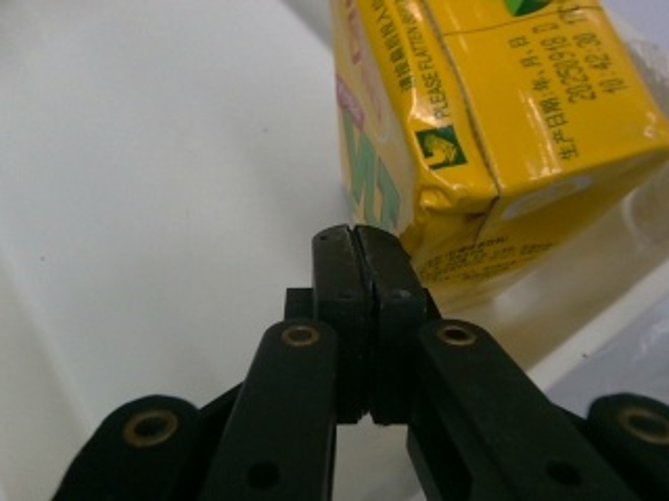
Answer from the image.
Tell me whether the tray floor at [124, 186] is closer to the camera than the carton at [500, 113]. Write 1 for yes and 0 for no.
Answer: 0
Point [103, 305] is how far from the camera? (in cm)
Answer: 17.8 cm.
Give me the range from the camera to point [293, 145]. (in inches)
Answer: 7.6 in.
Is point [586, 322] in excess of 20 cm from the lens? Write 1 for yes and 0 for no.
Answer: 0
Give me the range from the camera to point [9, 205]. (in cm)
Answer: 19.6 cm.
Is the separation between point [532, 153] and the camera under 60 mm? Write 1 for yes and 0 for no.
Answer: 0
